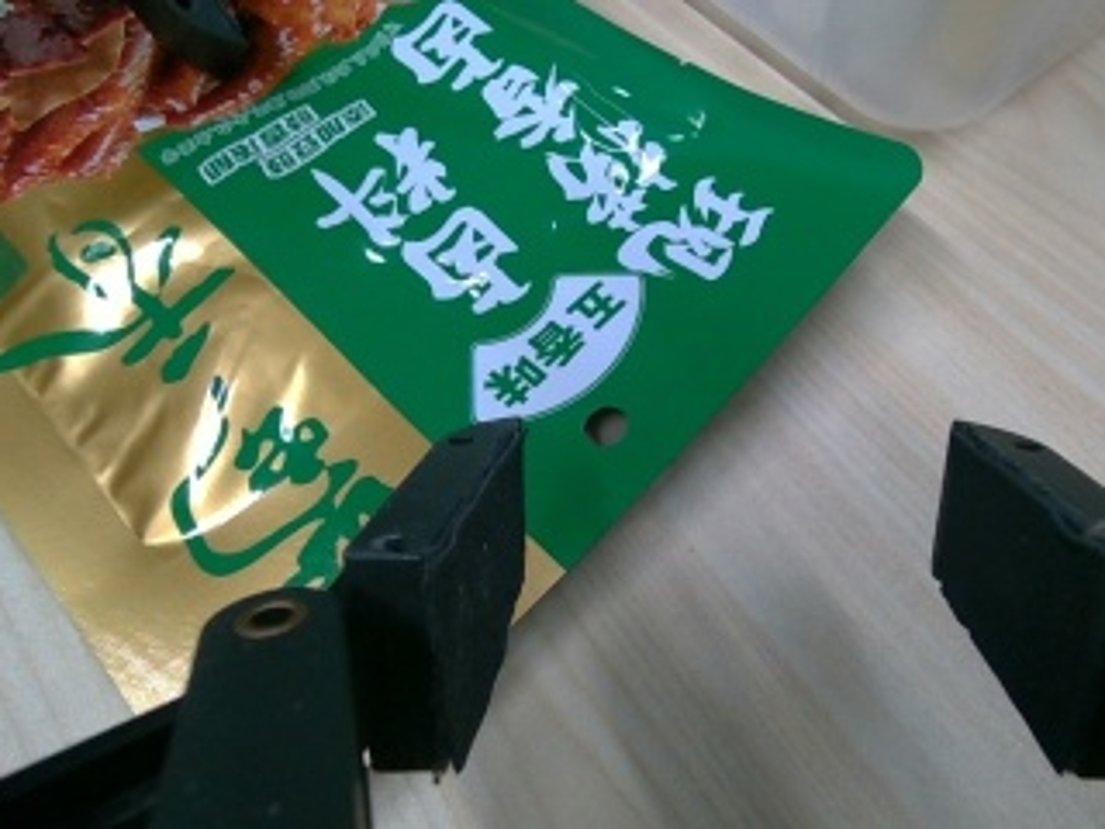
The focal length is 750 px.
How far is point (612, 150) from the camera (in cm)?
16.0
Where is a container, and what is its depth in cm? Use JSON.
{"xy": [909, 63], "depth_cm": 15.1}
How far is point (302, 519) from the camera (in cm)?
12.6
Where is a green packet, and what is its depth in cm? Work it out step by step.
Position in the image: (509, 226)
Edges: (9, 521), (842, 125)
Apparent size = √((842 - 9)² + (521 - 125)²) = 922 px
True size ≈ 17.9 cm
Depth = focal length × true size / apparent size = 750 × 17.9 / 922 = 14.6 cm
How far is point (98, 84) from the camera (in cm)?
16.2
